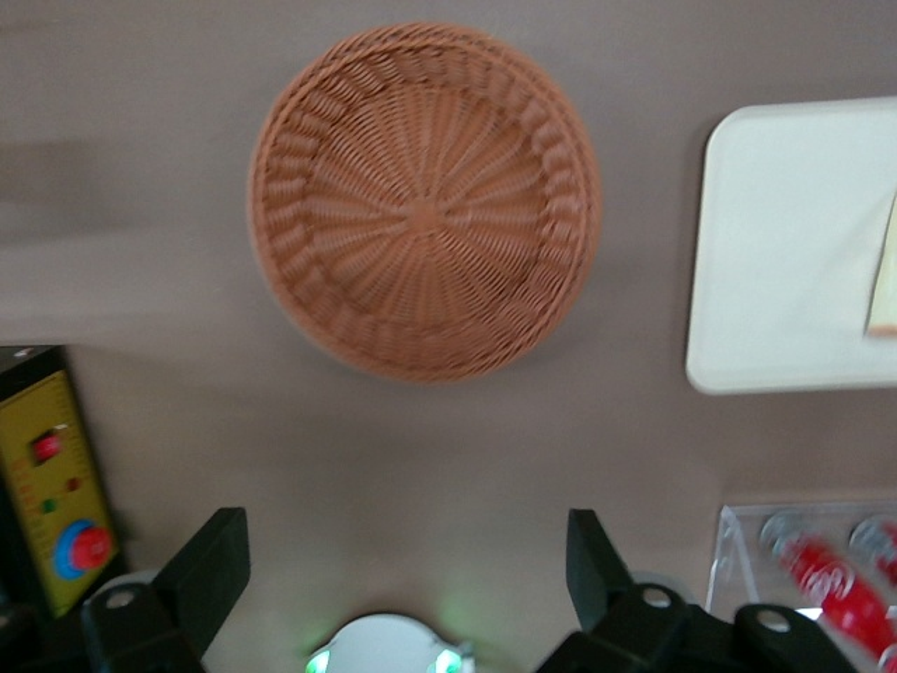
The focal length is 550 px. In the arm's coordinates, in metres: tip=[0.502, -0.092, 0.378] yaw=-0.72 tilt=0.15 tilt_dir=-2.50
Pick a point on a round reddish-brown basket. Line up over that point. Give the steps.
Round reddish-brown basket: at (425, 218)
Where the gripper would land: (448, 279)
Offset right in the picture ≈ -0.020 m
Offset up in the picture ≈ 0.057 m
Picture right, in the arm's axes = (cos(yaw), sin(yaw)) = (cos(-0.72), sin(-0.72)) = (0.752, -0.659)
Picture up, in the arm's axes = (-sin(yaw), cos(yaw)) = (0.659, 0.752)
Move = offset right × picture right + offset up × picture up = -0.020 × (0.752, -0.659) + 0.057 × (0.659, 0.752) = (0.023, 0.056) m
Target = tip + move = (0.502, -0.092) + (0.023, 0.056) = (0.525, -0.036) m
Distance to move = √(0.023² + 0.056²) = 0.061 m
Lined up before the move (within 0.02 m)? 0.061 ≥ 0.02, so no
